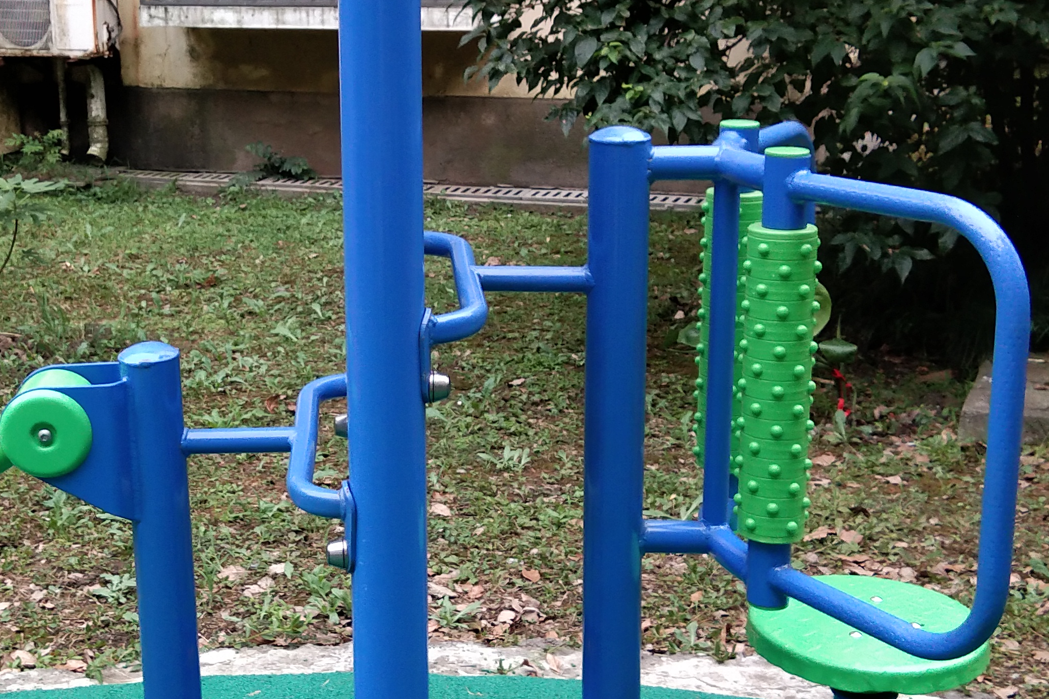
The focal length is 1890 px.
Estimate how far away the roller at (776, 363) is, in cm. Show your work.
Edge pixels: (782, 230), (769, 544)
True span ≈ 38.5 cm
Span in the image = √((782 - 769)² + (544 - 230)²) = 314 px
Depth = focal length × true span / span in the image = 1890 × 38.5 / 314 = 231.7 cm
